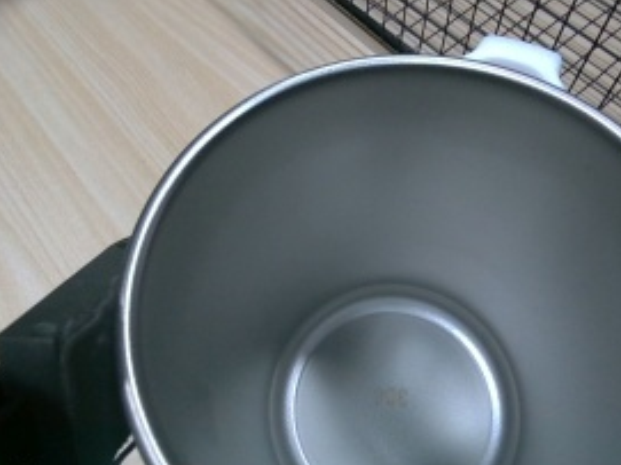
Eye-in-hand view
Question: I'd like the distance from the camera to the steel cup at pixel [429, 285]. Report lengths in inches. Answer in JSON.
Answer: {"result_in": 4.0}

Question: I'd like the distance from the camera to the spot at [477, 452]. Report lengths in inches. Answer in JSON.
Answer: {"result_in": 3.7}

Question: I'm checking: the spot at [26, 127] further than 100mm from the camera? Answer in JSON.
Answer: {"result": true}

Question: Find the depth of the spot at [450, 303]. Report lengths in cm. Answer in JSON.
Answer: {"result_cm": 10.0}

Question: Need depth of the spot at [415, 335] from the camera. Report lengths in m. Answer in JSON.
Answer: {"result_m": 0.102}

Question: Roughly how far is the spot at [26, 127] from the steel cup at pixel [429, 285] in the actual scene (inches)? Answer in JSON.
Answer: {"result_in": 9.1}

